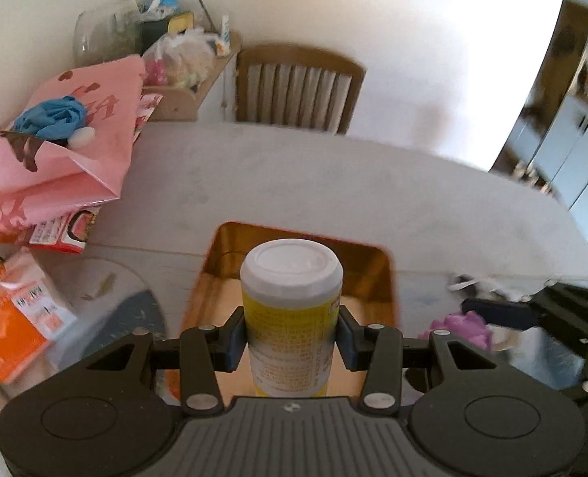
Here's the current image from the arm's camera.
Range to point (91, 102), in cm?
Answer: Looks like 33.0 cm.
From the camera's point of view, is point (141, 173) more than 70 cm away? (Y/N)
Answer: N
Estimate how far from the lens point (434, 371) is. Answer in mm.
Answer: I'd say 76 mm.
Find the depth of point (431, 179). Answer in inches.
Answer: Looks like 20.2 in.
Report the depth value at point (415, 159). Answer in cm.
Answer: 54.8 cm.
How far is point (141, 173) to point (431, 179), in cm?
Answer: 50.1 cm or so.
